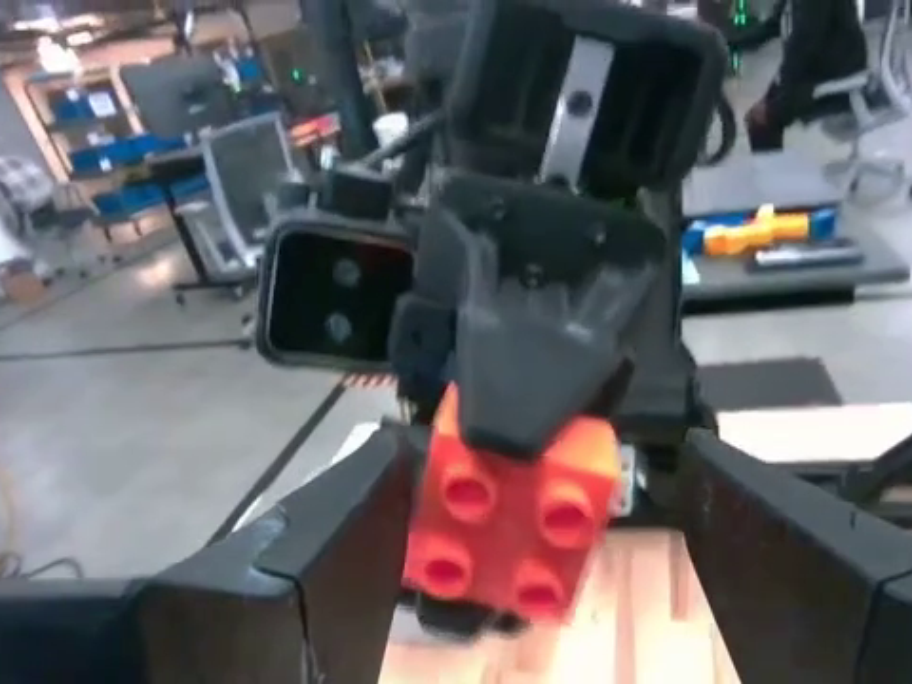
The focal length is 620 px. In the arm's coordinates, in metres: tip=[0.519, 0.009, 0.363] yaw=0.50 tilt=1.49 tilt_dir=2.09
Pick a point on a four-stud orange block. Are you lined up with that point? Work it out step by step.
Four-stud orange block: pixel (508, 529)
Where the gripper would land if it went straight down: (546, 455)
Offset right in the image ≈ -0.007 m
Offset up in the image ≈ -0.013 m
Image right, in the arm's axes = (cos(yaw), sin(yaw)) = (cos(0.50), sin(0.50)) = (0.878, 0.479)
Image up, in the arm's axes = (-sin(yaw), cos(yaw)) = (-0.479, 0.878)
Move = offset right * image right + offset up * image up = -0.007 * (0.878, 0.479) + (-0.013) * (-0.479, 0.878) = (0.000, -0.015) m
Target = tip + move = (0.519, 0.009) + (0.000, -0.015) = (0.519, -0.006) m
Distance to move = sqrt(0.000^2 + (-0.015)^2) = 0.015 m
Lined up (within 0.02 m)? 0.015 < 0.02, so yes
